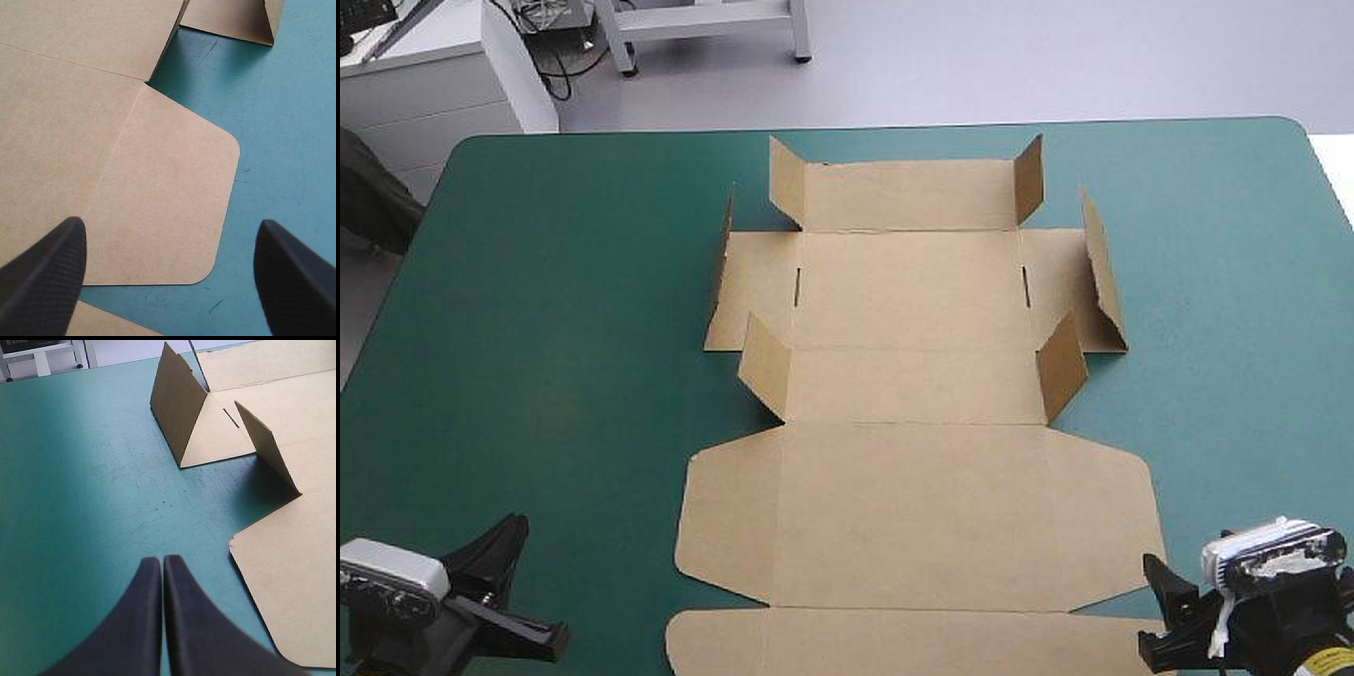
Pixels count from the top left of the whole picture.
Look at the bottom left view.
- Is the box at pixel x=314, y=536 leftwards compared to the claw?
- No
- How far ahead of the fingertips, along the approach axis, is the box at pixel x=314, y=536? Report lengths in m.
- 0.207 m
